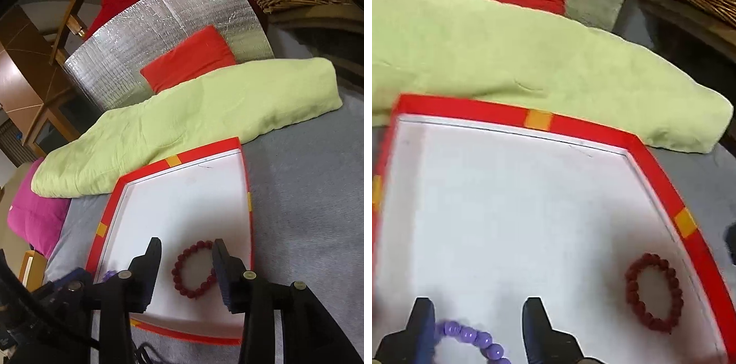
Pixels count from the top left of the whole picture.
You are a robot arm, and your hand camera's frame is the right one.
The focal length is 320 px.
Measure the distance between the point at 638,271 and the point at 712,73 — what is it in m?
0.961

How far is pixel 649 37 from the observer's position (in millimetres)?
1013

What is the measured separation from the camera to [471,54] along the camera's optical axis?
0.295 meters

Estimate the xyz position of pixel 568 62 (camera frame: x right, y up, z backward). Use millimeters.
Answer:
(24, 152, -395)

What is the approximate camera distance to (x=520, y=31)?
0.350m

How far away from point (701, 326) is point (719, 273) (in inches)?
1.79

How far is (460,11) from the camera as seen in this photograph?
322mm

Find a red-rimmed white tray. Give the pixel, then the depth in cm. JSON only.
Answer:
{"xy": [660, 190], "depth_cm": 32.8}

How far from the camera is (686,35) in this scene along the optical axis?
0.965 m

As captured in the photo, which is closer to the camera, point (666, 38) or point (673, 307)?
point (673, 307)

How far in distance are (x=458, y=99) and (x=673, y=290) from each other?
0.826 ft

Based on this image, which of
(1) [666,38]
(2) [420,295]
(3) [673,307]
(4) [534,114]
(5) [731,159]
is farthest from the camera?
(1) [666,38]

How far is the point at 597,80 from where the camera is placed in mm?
400

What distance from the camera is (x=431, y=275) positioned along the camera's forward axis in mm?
179

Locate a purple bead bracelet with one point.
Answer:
(492, 361)

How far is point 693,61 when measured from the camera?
994 millimetres

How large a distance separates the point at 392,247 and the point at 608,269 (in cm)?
15.6

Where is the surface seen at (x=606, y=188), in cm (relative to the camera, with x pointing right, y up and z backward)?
(5.1, -0.6, -31.0)

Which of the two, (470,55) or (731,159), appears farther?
(731,159)
